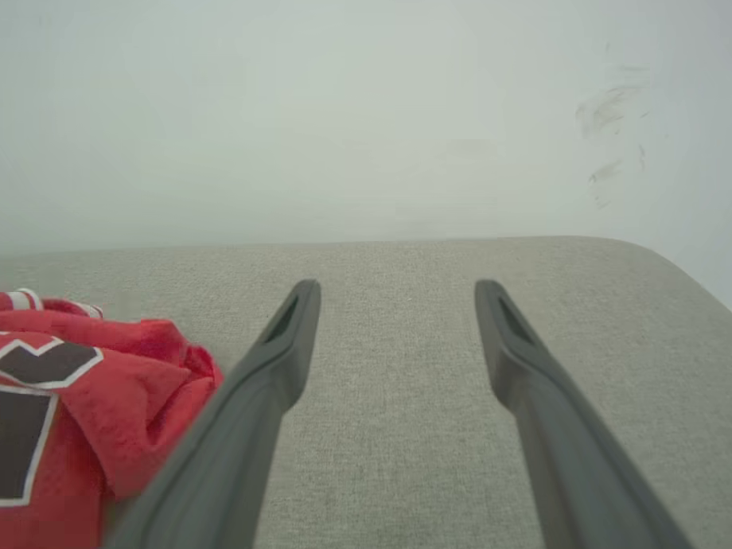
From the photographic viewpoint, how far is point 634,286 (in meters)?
0.350

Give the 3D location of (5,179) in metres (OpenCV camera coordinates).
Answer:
(-0.539, -0.142, 0.592)

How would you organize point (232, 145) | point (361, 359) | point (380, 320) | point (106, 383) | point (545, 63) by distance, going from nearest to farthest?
1. point (106, 383)
2. point (361, 359)
3. point (380, 320)
4. point (545, 63)
5. point (232, 145)

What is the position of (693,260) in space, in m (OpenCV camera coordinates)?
(0.566, -0.024, 0.621)

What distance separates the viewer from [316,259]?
417 mm

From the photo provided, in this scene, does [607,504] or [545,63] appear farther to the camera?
[545,63]

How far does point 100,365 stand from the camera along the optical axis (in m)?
0.182

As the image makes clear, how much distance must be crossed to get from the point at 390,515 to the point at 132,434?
0.130m

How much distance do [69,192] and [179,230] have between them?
0.537 feet

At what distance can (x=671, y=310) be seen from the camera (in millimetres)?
319

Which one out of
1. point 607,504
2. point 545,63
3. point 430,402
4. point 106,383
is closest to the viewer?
point 607,504

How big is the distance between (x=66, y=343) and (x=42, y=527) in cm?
7.3

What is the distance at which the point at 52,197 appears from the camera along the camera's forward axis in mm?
605

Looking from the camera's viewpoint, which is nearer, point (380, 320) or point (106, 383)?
point (106, 383)

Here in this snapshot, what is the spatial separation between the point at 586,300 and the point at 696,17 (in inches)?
16.88

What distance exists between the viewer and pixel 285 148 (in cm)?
55.1

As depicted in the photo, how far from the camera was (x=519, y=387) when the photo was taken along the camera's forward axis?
0.076m

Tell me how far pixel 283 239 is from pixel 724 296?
0.803 meters

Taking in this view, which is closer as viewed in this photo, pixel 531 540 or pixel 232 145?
pixel 531 540

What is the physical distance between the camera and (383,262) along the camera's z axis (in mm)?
403

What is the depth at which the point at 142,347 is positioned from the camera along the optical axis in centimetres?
22.3

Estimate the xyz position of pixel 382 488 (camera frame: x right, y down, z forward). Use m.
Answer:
(0.009, 0.115, 0.208)

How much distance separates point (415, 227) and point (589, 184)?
27.2 centimetres
